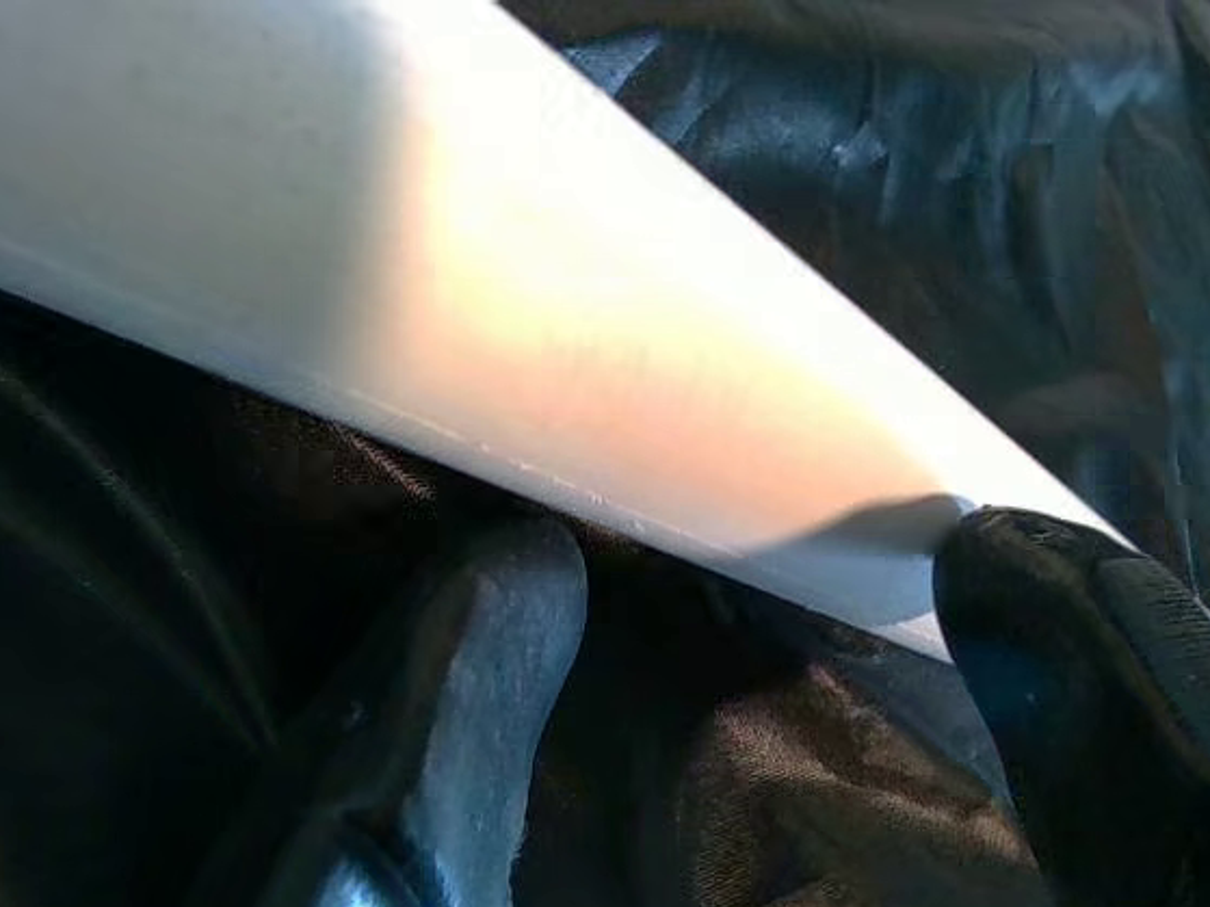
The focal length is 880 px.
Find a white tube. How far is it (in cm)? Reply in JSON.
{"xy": [369, 211], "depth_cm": 6.0}
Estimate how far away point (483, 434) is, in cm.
7.5
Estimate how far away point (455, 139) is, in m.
0.061
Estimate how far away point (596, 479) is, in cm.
8.3
